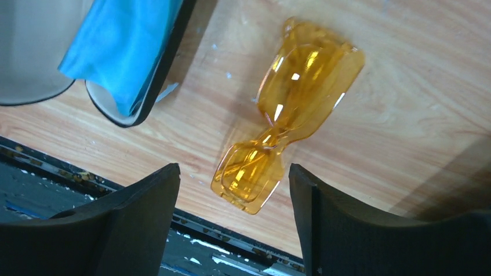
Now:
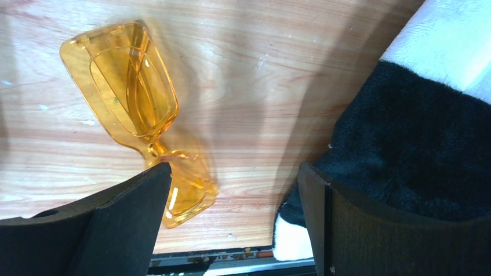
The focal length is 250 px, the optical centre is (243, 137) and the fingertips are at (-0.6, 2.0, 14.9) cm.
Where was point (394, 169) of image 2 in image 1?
out of view
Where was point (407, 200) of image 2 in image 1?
out of view
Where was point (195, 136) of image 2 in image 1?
[331, 145]
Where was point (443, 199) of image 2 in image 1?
out of view
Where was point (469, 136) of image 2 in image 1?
out of view
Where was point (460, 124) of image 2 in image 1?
out of view
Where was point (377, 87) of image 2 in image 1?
out of view
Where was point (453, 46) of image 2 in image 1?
out of view
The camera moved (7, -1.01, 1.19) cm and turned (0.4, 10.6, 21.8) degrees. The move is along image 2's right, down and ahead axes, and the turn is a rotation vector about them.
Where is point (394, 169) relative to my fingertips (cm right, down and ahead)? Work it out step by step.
Match in image 1: out of view, so can't triangulate
Depth ≈ 15.4 cm
Right of the camera = (x - centre x) * depth / focal length = (394 - 243) * 15.4 / 250 = 9.3 cm
Down from the camera = (y - centre y) * depth / focal length = (169 - 137) * 15.4 / 250 = 2.0 cm
Offset = (right, down, depth) - fingertips = (9.3, 2.0, 15.4) - (-0.6, 2.0, 14.9) = (9.9, 0.0, 0.5) cm
If I closed now, would that point be between the fingertips? no
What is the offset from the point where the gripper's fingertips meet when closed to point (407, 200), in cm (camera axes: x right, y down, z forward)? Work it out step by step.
Match in image 1: out of view, so can't triangulate
Depth ≈ 15.3 cm
Right of the camera = (x - centre x) * depth / focal length = (407 - 243) * 15.3 / 250 = 10.0 cm
Down from the camera = (y - centre y) * depth / focal length = (200 - 137) * 15.3 / 250 = 3.9 cm
Offset = (right, down, depth) - fingertips = (10.0, 3.9, 15.3) - (-0.6, 2.0, 14.9) = (10.6, 1.9, 0.4) cm
If I closed now, would that point be between the fingertips? no
